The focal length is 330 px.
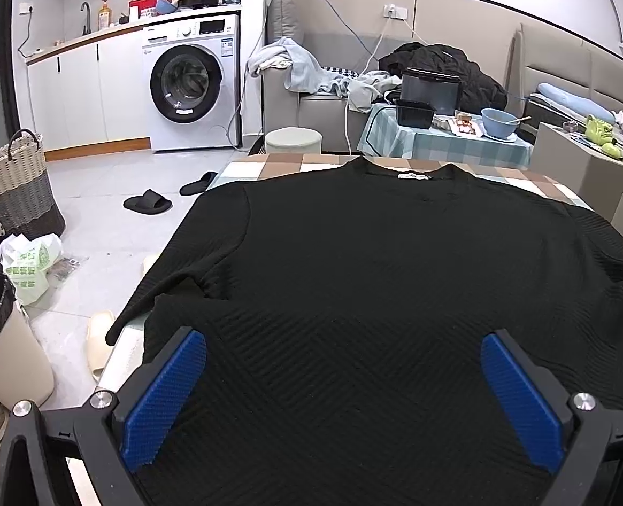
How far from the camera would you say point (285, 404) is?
9.86 inches

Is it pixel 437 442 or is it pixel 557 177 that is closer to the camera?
pixel 437 442

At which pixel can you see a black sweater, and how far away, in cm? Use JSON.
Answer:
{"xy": [378, 327], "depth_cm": 31.5}

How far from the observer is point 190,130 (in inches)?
80.23

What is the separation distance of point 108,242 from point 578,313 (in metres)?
1.590

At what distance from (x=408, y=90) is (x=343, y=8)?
141.0 centimetres

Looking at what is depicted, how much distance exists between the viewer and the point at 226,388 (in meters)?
0.257

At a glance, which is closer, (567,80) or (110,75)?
(110,75)

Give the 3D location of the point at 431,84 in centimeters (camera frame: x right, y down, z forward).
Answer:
(54.4, -78.0, 129.7)

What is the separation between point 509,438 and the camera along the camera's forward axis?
0.682 feet

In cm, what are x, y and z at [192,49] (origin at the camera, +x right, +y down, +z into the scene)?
(-77.4, -124.3, 166.3)

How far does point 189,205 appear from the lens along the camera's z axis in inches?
60.20

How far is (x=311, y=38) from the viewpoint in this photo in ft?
7.107

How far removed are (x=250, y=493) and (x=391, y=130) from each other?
51.30 inches

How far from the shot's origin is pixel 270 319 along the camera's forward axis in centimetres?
31.7

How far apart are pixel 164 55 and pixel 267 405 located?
2.207 metres

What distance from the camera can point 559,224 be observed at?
49.1cm

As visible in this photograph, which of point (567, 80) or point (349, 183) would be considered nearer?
point (349, 183)
